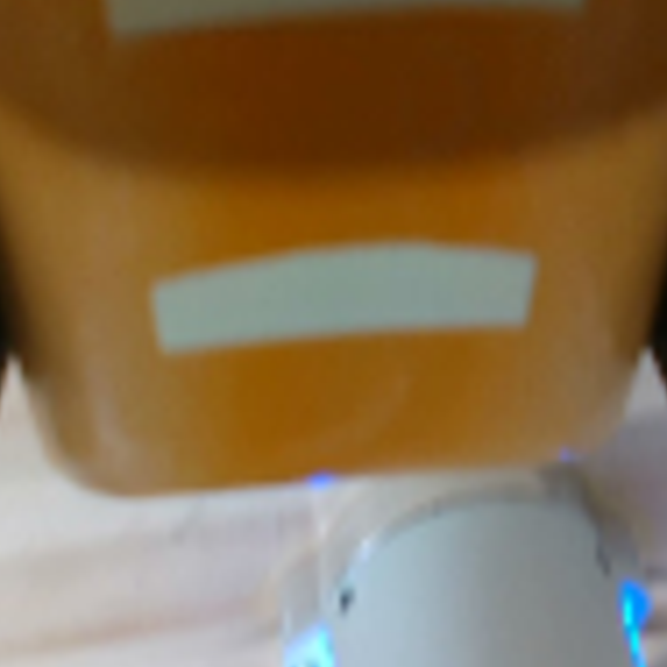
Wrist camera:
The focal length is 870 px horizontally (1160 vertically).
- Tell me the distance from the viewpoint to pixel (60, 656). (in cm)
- 44.0 centimeters
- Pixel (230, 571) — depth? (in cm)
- 42.0 centimeters
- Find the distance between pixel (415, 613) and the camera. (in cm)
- 35.7 centimeters
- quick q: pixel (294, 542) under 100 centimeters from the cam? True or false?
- True
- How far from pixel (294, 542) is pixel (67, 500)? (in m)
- 0.107 meters
